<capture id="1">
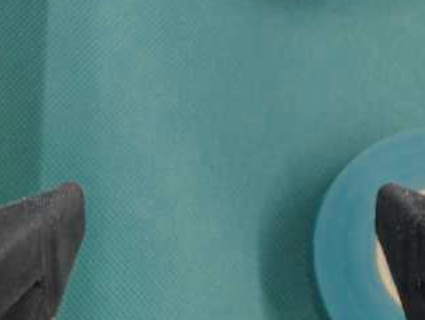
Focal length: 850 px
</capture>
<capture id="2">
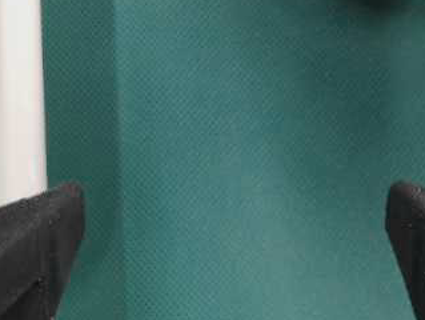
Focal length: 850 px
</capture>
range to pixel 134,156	0.241 metres
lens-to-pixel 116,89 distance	0.244 metres
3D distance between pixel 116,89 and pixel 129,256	0.048 metres
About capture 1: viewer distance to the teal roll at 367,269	0.228 metres
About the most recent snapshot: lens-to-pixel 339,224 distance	0.236 metres
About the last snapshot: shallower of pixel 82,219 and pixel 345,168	pixel 82,219
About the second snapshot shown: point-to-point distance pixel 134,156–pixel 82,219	0.075 metres
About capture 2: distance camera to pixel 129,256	0.237 metres
